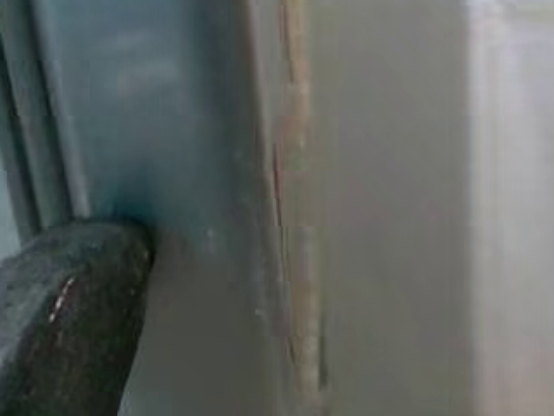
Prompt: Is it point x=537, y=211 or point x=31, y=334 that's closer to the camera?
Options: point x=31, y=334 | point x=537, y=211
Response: point x=31, y=334

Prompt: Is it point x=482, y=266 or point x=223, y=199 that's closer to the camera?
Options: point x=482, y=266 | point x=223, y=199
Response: point x=223, y=199

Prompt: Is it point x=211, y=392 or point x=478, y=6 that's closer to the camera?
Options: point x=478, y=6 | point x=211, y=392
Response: point x=211, y=392

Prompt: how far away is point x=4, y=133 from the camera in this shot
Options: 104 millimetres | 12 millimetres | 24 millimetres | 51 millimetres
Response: 104 millimetres

